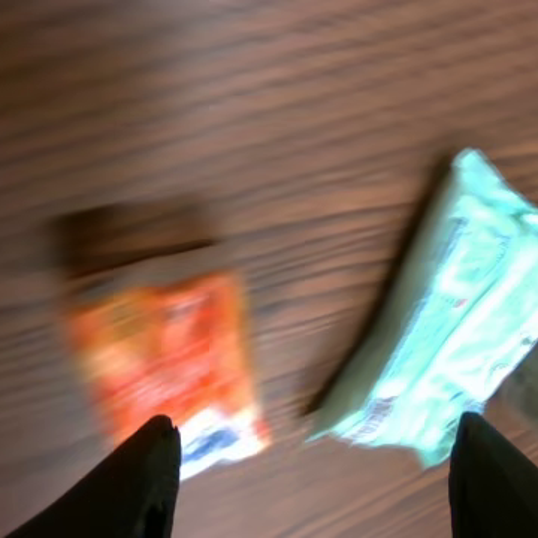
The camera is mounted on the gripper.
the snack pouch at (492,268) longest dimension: 11.4 centimetres
